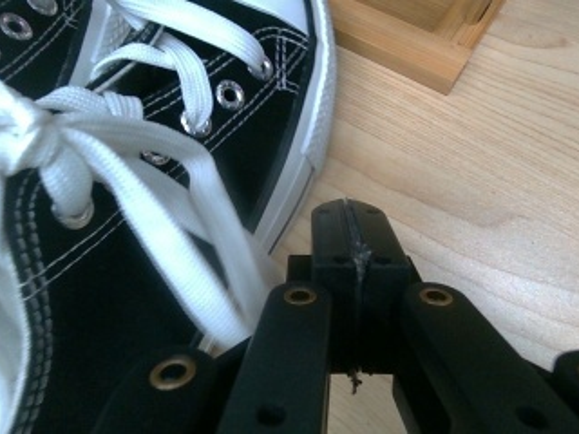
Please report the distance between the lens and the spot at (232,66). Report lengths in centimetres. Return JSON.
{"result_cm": 13.6}
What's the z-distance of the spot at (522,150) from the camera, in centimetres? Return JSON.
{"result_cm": 16.5}
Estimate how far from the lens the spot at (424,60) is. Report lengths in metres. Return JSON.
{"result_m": 0.175}
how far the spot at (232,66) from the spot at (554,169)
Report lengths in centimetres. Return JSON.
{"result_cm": 13.8}
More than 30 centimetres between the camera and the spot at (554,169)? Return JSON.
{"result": false}
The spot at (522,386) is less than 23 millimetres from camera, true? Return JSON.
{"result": false}
